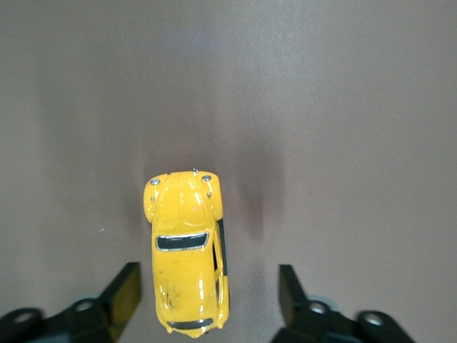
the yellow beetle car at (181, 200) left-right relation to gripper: left
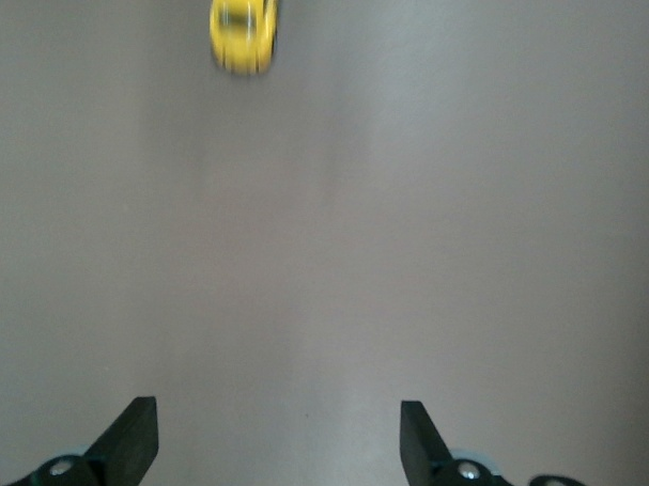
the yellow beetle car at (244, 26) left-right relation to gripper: left
